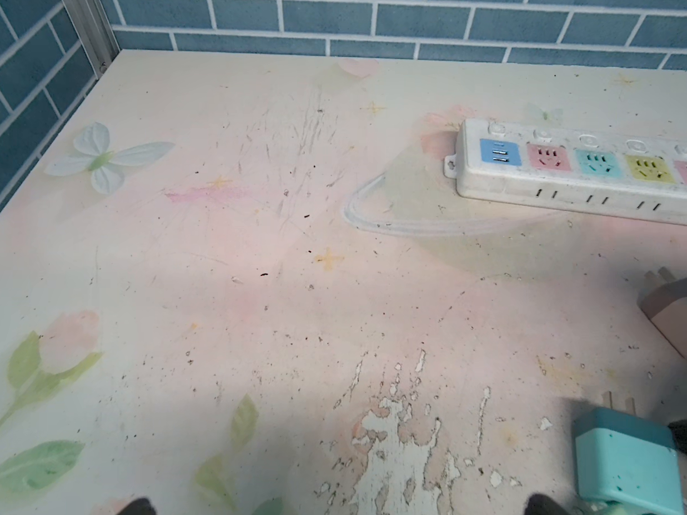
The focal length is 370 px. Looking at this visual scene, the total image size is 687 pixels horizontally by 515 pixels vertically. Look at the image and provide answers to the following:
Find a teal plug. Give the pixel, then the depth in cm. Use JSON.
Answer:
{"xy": [628, 466], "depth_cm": 18.5}

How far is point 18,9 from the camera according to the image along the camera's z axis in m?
0.424

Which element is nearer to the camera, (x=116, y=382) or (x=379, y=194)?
(x=116, y=382)

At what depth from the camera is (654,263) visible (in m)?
0.305

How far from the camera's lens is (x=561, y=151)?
0.341 metres

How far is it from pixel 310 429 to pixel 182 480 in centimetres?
7.5

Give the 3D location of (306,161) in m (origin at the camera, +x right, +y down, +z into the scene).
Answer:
(-0.037, -0.087, 0.376)

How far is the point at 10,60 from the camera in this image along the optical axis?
0.412 metres

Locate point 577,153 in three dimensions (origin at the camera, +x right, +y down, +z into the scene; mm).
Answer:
(204, -84, 338)

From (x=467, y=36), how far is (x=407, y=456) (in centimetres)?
51.0

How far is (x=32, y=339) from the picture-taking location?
0.826 feet

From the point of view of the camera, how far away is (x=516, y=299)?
0.914 feet

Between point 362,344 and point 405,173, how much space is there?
0.583 ft

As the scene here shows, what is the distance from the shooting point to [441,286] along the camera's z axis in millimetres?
285

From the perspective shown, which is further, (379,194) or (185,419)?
(379,194)

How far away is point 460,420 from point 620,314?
5.92 inches

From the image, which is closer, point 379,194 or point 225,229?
point 225,229

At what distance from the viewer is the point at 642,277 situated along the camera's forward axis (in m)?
0.294
